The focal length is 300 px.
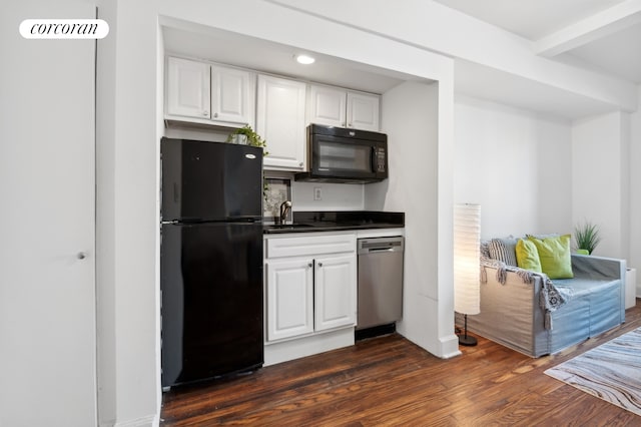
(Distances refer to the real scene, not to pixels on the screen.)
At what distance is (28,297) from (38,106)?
83 centimetres

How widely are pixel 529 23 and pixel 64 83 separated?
3.18 meters

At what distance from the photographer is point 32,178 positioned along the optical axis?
1.31m

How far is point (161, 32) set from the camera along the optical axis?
1750mm

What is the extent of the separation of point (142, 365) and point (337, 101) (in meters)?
2.38

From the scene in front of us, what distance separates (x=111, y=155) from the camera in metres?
1.41

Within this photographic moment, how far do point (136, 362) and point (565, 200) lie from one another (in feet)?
16.1

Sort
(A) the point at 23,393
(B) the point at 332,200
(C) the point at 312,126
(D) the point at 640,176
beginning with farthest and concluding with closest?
1. (D) the point at 640,176
2. (B) the point at 332,200
3. (C) the point at 312,126
4. (A) the point at 23,393

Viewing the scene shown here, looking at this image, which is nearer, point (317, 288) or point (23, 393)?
point (23, 393)

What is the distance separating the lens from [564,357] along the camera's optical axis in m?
2.23

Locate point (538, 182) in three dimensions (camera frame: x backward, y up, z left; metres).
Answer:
(-3.72, 0.38, -2.68)

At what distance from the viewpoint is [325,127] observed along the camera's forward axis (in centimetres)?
259

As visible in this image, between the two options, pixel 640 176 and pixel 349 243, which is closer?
pixel 349 243

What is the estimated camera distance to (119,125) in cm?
142

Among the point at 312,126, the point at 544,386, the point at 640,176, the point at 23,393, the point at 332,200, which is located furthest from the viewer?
the point at 640,176

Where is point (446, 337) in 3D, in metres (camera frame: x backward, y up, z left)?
(-2.27, -0.93, -0.94)

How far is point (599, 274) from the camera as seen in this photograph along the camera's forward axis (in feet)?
9.79

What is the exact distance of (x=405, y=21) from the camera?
2.08 m

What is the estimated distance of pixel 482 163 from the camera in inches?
130

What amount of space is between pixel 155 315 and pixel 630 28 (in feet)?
13.3

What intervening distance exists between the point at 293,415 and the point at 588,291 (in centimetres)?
256

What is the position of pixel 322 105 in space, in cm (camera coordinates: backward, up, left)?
(-267, 95, -1)

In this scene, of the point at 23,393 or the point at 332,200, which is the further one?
the point at 332,200
